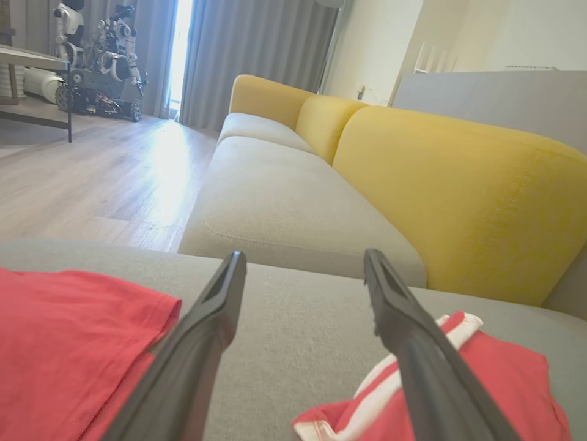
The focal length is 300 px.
The camera sees the garment @ 498,380 at a depth of 0.279 m.
The camera is separated from pixel 428,272 by 0.751 m.
The range from the camera to pixel 38,136 is 1.814 m.
As for pixel 285,321 and pixel 446,356, the farther away is pixel 285,321.
In the real scene, the garment @ 498,380 and pixel 510,59 are separated by 1.593 m, point to point.
Along the camera's viewing axis, pixel 6,51 is 1.492 m out.
Pixel 244,68 sits deeper in the scene than pixel 510,59, by 2.040 m.
Pixel 428,272 and pixel 38,136 are 2.262 m apart.
